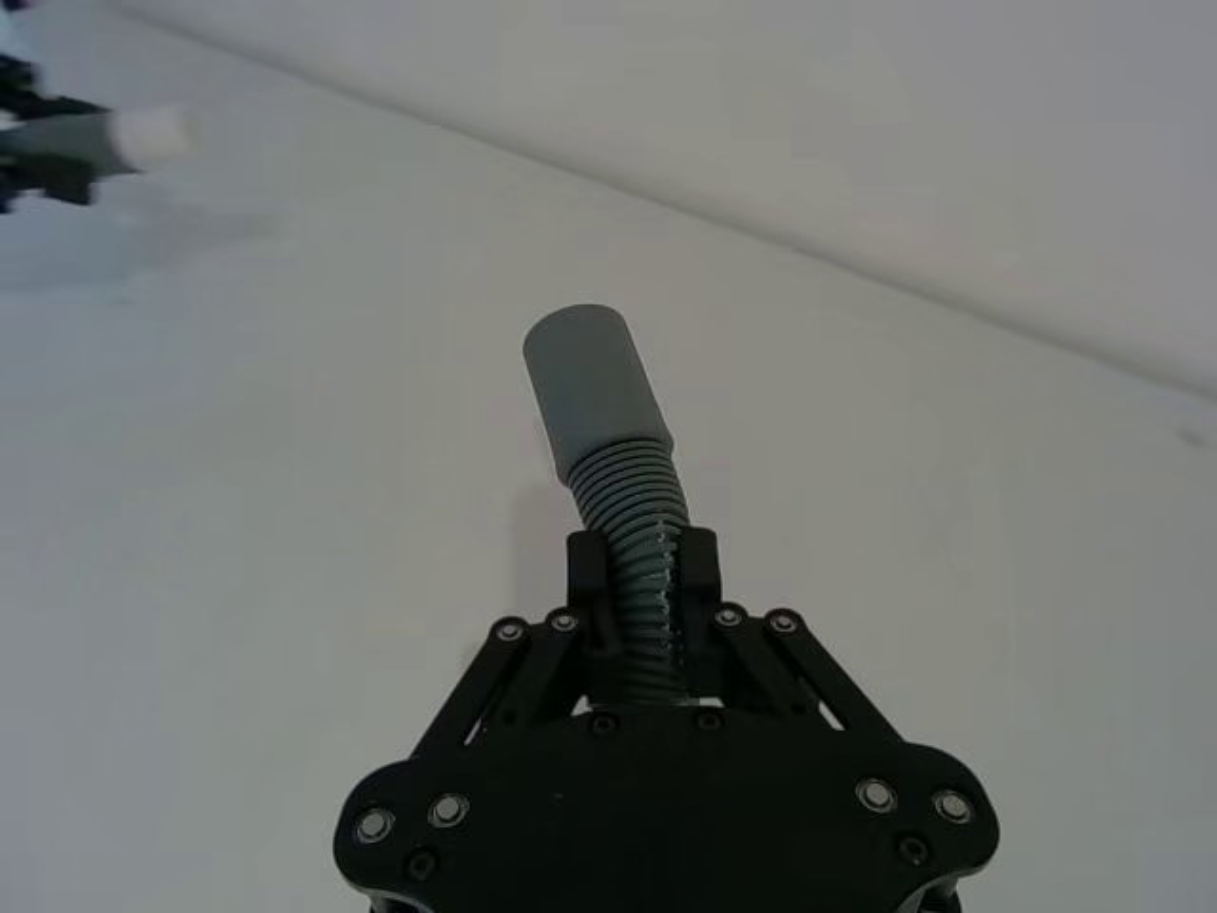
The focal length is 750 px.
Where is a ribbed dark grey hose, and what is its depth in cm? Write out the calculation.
Pixel: (615, 447)
Opposite edges: (583, 516), (679, 486)
Apparent size = √((679 − 583)² + (516 − 486)²) = 101 px
Real size ≈ 2.3 cm
Distance = focal length × real size / apparent size = 750 × 2.3 / 101 = 17.1 cm
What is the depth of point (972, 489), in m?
0.296
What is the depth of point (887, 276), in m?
0.367
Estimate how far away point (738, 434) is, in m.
0.319
